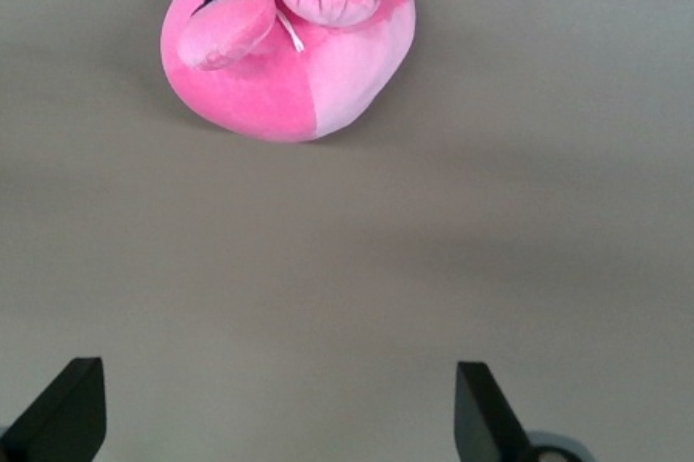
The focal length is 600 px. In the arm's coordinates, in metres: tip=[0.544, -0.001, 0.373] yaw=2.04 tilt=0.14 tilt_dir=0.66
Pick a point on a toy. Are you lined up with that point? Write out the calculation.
Toy: pixel (289, 30)
Going straight down, the gripper lands at: (297, 121)
Offset right in the image: about -0.002 m
Offset up in the image: about 0.085 m
Image right, in the arm's axes = (cos(yaw), sin(yaw)) = (cos(2.04), sin(2.04)) = (-0.452, 0.892)
Image up, in the arm's axes = (-sin(yaw), cos(yaw)) = (-0.892, -0.452)
Move = offset right * image right + offset up * image up = -0.002 * (-0.452, 0.892) + 0.085 * (-0.892, -0.452) = (-0.075, -0.040) m
New position = tip + move = (0.544, -0.001) + (-0.075, -0.040) = (0.469, -0.041) m
Distance to move = sqrt((-0.075)^2 + (-0.040)^2) = 0.085 m
Lined up (within 0.02 m)? 0.085 >= 0.02, so no
